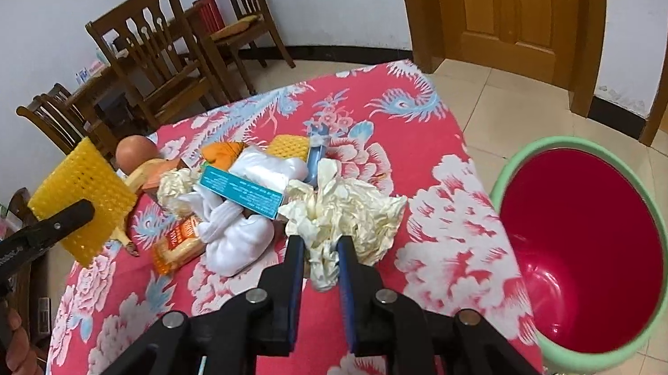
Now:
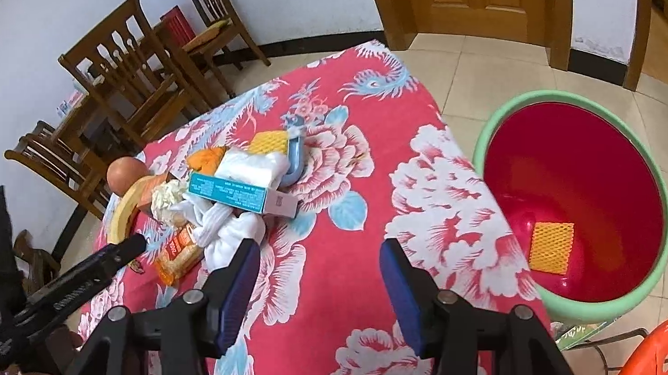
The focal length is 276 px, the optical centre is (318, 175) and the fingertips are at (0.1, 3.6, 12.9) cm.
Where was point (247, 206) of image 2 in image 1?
[260, 209]
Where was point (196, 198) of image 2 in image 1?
[207, 191]
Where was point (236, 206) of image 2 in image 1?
[248, 207]
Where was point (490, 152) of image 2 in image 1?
[508, 191]
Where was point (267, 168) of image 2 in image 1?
[285, 173]
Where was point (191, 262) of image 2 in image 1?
[190, 255]
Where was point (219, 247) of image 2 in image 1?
[223, 246]
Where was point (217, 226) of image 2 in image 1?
[224, 224]
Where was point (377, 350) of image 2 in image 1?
out of view
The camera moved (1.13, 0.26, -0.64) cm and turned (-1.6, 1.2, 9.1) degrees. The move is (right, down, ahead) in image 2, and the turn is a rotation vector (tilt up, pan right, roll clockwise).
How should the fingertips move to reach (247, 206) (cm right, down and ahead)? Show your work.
Same point in image 1: (260, 209)
Lens distortion: small
Corrected for the turn = (260, 209) rotated by (1.6, -1.2, -9.1) degrees = (260, 211)
Disparity in x = 260 - 247 = 13 px
Pixels from centre = 260 - 318 = -58 px
Depth = (focal length * move right - pixels from centre * move ahead) / disparity = (276 * 1.13 - (-58) * (-0.64)) / 13 = (311.88 - 37.12) / 13 = 274.76 / 13 = 21.1 cm
Right of the camera = (x - centre x) * depth / focal length = (247 - 318) * 21.1 / 276 = -5.4 cm
Down from the camera = (y - centre y) * depth / focal length = (206 - 175) * 21.1 / 276 = 2.4 cm
From the fingertips = (right, down, depth) - fingertips = (-5.4, 2.4, 21.1) - (0.1, 3.6, 12.9) = (-5.5, -1.2, 8.2) cm
Would the fingertips close on that exact spot? no
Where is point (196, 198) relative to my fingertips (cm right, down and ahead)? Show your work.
Same point in image 1: (207, 191)
Lens distortion: small
Corrected for the turn = (207, 191) rotated by (1.6, -1.2, -9.1) degrees = (204, 201)
Disparity in x = 204 - 196 = 8 px, too small to triangulate
Depth by eye ~ 22.1 cm
Right of the camera ~ -10.5 cm
Down from the camera ~ 2.0 cm
From the fingertips = (right, down, depth) - fingertips = (-10.5, 2.0, 22.1) - (0.1, 3.6, 12.9) = (-10.6, -1.6, 9.2) cm
Would the fingertips close on that exact spot? no
